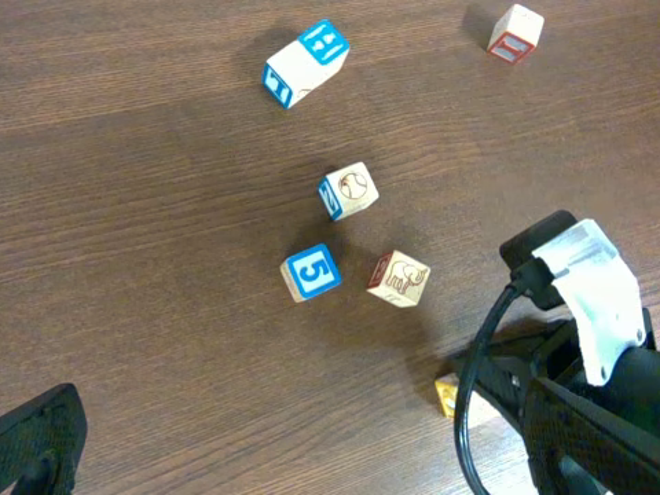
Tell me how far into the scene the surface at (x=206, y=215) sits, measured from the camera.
12.7 in from the camera.
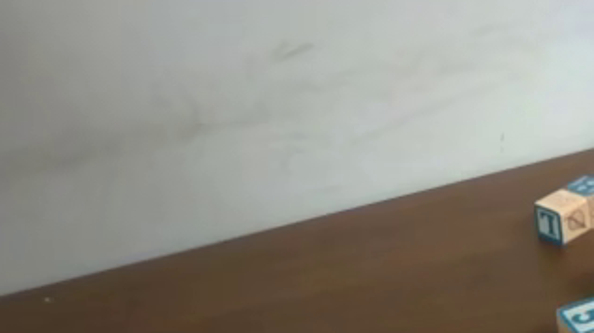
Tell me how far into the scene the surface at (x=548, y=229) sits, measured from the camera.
18.4 in from the camera.
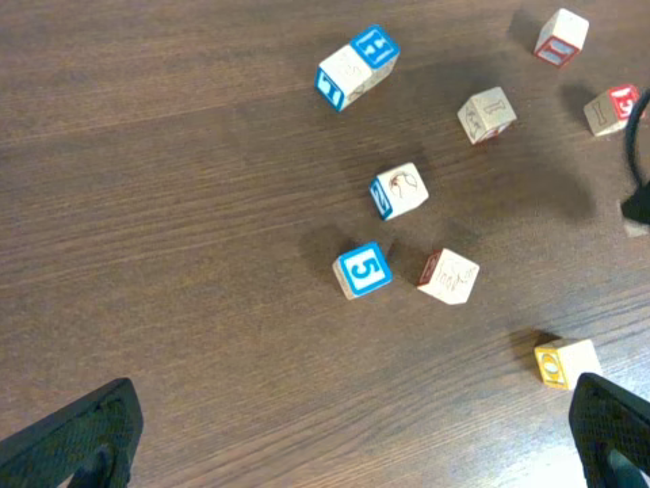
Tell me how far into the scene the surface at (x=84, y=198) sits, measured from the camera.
12.8 in from the camera.
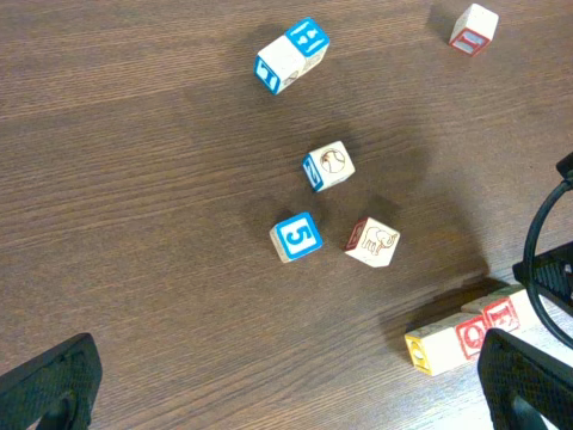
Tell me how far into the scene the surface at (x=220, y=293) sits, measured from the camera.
12.4 in from the camera.
